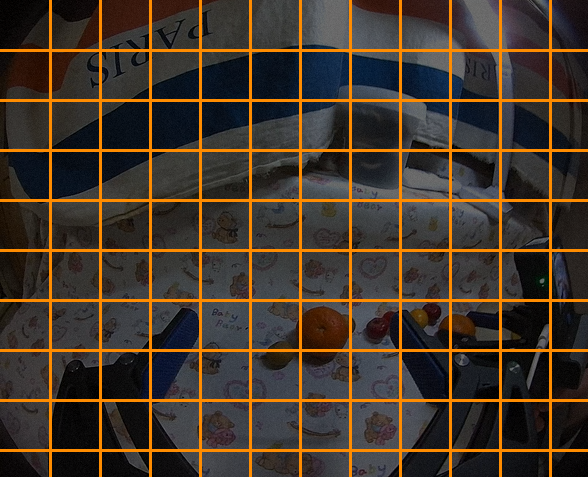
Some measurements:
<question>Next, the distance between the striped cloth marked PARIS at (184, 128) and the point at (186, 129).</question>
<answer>0.2 cm.</answer>
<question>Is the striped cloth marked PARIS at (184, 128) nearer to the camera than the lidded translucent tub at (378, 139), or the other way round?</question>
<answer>The striped cloth marked PARIS.</answer>
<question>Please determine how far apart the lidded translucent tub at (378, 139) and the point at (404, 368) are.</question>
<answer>23.9 cm.</answer>
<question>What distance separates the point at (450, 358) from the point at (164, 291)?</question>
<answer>28.5 cm.</answer>
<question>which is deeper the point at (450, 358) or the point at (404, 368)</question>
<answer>The point at (404, 368).</answer>
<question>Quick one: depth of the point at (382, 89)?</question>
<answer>16.5 cm.</answer>
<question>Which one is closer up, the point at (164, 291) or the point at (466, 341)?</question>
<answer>The point at (466, 341).</answer>
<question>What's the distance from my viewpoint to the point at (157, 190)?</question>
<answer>16.4 cm.</answer>
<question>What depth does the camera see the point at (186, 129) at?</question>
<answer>15.2 cm.</answer>
